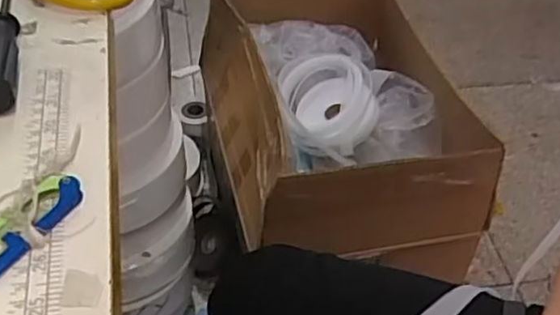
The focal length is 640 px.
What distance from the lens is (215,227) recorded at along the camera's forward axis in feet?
3.81

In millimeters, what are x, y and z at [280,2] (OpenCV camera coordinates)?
(3, -271, 1140)

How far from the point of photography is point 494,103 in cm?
154.3

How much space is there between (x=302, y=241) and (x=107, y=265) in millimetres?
559

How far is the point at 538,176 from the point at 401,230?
619 millimetres

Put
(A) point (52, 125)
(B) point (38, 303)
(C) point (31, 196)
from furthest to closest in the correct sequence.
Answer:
(A) point (52, 125) > (C) point (31, 196) > (B) point (38, 303)

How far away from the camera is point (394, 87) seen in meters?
1.07

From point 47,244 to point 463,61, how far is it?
1453 mm

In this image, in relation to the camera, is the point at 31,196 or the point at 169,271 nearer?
the point at 31,196

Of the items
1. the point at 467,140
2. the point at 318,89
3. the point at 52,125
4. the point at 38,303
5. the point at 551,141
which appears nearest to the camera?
the point at 38,303

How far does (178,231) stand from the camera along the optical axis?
0.98 metres

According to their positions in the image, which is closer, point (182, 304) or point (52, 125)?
point (52, 125)

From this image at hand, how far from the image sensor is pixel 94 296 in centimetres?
31.7

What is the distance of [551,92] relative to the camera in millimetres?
1594

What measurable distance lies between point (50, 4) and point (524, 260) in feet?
3.33

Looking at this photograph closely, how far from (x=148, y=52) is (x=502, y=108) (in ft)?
3.31

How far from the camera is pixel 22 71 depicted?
17.29 inches

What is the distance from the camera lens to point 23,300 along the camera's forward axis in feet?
1.03

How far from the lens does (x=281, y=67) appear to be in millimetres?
1072

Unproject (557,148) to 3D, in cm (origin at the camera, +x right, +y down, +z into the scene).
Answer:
(64.7, -2.1, 145.4)

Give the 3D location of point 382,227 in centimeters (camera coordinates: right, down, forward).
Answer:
(14.5, 9.8, 89.6)

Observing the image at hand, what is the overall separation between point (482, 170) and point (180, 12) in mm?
1043

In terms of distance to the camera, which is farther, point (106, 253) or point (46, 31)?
point (46, 31)
